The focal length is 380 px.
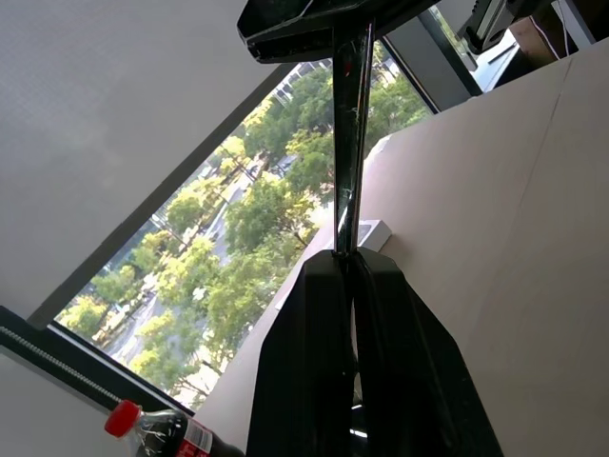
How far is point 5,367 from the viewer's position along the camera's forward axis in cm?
53.3

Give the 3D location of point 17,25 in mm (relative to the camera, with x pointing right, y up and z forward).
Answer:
(-387, 274, 499)

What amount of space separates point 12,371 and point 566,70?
835 millimetres

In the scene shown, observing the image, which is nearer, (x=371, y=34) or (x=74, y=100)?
(x=371, y=34)

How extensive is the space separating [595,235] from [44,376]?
697mm

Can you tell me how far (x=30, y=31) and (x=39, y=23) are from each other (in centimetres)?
1.7

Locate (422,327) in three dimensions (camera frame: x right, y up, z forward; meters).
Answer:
(0.021, -0.018, 0.068)

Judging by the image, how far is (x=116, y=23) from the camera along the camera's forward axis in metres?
0.555

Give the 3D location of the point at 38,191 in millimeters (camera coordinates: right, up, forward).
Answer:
(-366, 51, 508)

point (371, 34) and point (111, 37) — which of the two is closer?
point (371, 34)

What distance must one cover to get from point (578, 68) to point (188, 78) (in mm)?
536

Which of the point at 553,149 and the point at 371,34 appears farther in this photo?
the point at 553,149

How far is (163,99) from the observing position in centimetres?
58.8

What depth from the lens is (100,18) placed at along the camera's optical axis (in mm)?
545

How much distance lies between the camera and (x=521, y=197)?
34.3cm

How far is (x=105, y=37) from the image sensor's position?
1.800 ft

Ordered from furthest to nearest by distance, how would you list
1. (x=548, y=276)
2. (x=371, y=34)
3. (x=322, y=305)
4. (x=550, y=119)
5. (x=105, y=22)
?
(x=105, y=22)
(x=550, y=119)
(x=548, y=276)
(x=371, y=34)
(x=322, y=305)

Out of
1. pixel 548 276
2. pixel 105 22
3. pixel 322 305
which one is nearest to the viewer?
pixel 322 305

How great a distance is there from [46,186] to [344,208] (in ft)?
1.837

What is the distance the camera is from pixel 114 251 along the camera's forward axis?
561 mm

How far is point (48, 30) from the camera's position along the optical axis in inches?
20.28

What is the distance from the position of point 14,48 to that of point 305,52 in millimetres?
581

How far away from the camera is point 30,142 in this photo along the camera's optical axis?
50.4 cm
